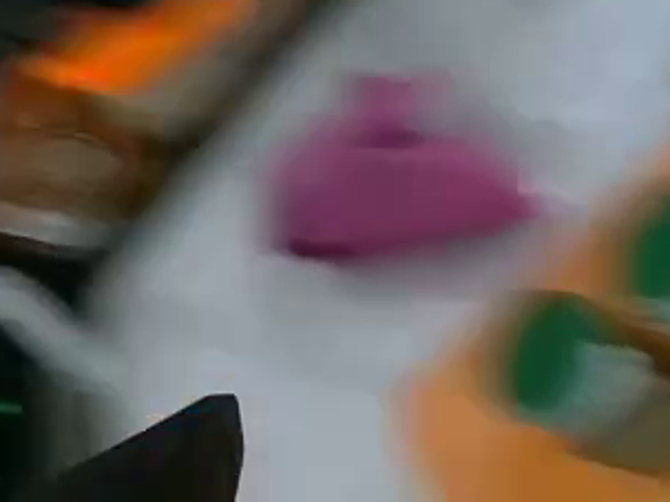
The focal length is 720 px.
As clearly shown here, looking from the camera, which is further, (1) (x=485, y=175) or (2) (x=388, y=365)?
(2) (x=388, y=365)

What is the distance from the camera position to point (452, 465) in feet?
0.96

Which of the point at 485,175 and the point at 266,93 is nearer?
the point at 485,175

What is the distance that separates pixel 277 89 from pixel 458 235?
0.914ft

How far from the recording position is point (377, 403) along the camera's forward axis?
0.41 meters

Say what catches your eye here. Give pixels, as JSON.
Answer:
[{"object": "jars", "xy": [622, 299]}]

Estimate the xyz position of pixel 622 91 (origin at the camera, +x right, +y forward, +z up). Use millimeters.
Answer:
(151, 367, 83)

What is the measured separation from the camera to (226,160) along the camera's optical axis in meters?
0.64

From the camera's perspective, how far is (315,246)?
443 mm

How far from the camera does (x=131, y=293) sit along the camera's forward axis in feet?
2.25

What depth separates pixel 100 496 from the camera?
72 millimetres

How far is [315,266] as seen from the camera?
50.4 cm

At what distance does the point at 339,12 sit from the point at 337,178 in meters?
0.24

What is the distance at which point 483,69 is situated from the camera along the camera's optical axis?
0.45 m

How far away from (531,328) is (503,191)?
0.16m

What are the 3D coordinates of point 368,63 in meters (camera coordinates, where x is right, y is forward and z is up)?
(0.027, 0.544, 0.138)

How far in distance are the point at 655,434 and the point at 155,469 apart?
0.686ft

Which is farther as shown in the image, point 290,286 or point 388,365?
point 290,286
